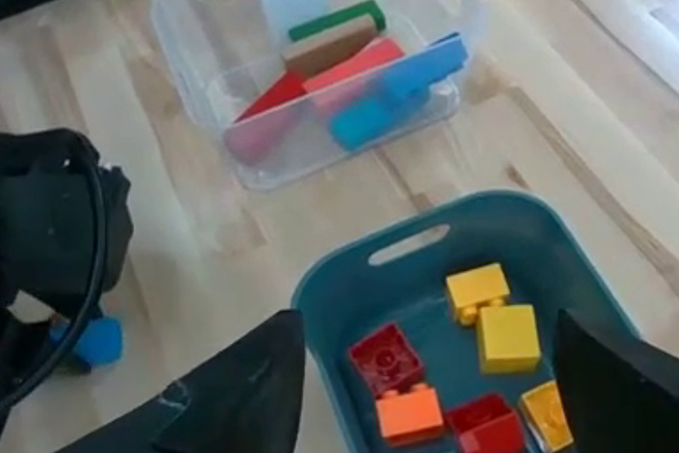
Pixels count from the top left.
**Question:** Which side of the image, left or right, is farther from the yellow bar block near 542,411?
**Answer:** Left

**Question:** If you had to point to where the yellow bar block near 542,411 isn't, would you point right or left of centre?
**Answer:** Left

